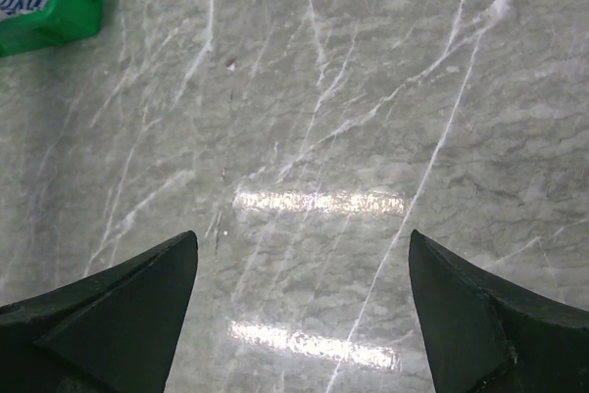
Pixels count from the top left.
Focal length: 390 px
I want to know how far the green tray located at 70,18 is from the camera. Measure in inches. A rough figure will do. Along the camera's viewing axis, the green tray located at 70,18 is 16 inches out.
What lateral offset separates the green tray located at 70,18 from the gripper's fingertips (inches)? A rough figure will do. The arm's lateral step to align the jaws with the green tray located at 70,18 is 10 inches to the left.
